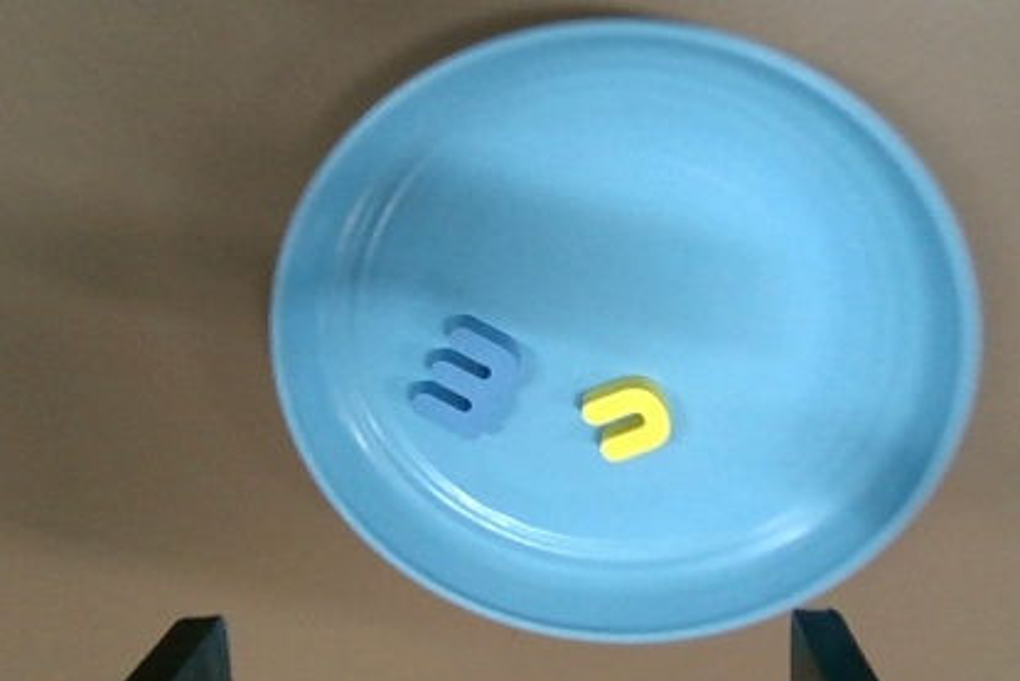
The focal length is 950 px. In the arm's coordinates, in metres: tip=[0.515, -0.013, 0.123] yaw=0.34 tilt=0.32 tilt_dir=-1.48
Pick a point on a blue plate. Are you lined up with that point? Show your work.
Blue plate: at (627, 306)
Spot straight below the gripper: (566, 307)
Error right in the picture ≈ 0.018 m
Error up in the picture ≈ 0.001 m
Picture right, in the arm's axes = (cos(yaw), sin(yaw)) = (cos(0.34), sin(0.34)) = (0.943, 0.333)
Picture up, in the arm's axes = (-sin(yaw), cos(yaw)) = (-0.333, 0.943)
Move = error right · picture right + error up · picture up = 0.018 · (0.943, 0.333) + 0.001 · (-0.333, 0.943) = (0.017, 0.007) m
New position = tip + move = (0.515, -0.013) + (0.017, 0.007) = (0.532, -0.006) m
Distance to move = √(0.017² + 0.007²) = 0.018 m
Lined up (within 0.02 m)? 0.018 < 0.02, so yes
